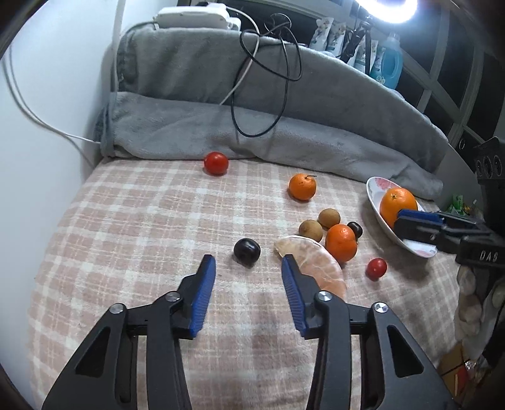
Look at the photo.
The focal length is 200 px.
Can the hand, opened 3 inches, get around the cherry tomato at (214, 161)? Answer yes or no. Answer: yes
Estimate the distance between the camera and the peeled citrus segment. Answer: 6.7 inches
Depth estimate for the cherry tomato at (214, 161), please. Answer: 9.7 inches
